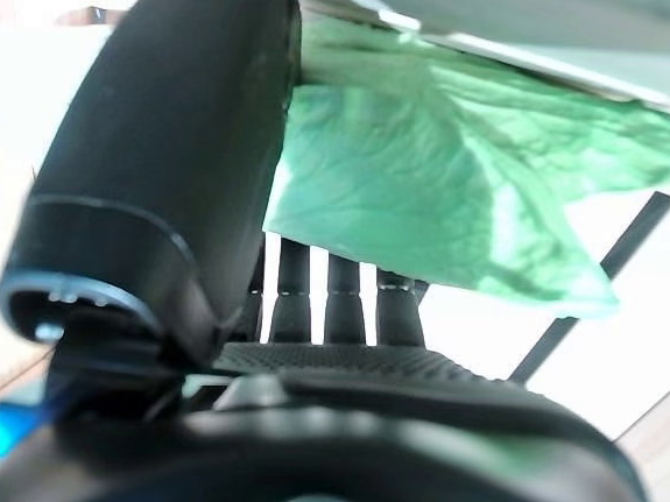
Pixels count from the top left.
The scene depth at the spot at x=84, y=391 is five centimetres.
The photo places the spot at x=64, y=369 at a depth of five centimetres.
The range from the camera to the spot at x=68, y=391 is five centimetres.
